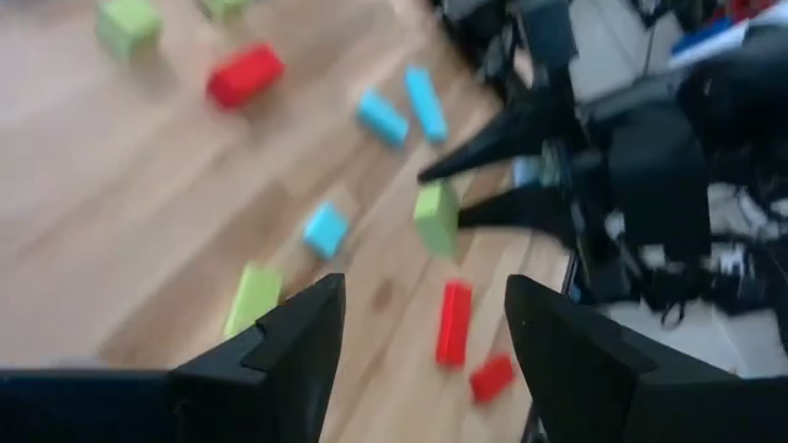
Q: how far forward along the gripper's axis is the yellow-green block @ [436, 211] relative to the finger tips
Answer in a sentence.
A: The along-axis distance from the fingertips to the yellow-green block @ [436, 211] works out to 123 millimetres.
Q: Is the target, the green block @ [127, 20], left or right of where the fingers are? Answer in a sentence.
A: In this image, the green block @ [127, 20] sits on the gripper's left.
Q: Can you confirm the teal cube @ [326, 227] lies to the right of the end effector? Return a boolean.
A: False
Q: For alignment with the yellow-green block @ [436, 211], would you move the gripper left or right? Answer in a sentence.
A: Relative to my fingers, the yellow-green block @ [436, 211] is on my right.
Q: distance camera the green block @ [127, 20]
Answer in a sentence.
A: The image puts the green block @ [127, 20] at a depth of 277 millimetres.
Q: Is the teal cube @ [326, 227] still farther away than 100 millimetres along the line the tool tip is pointing? Return a boolean.
A: True
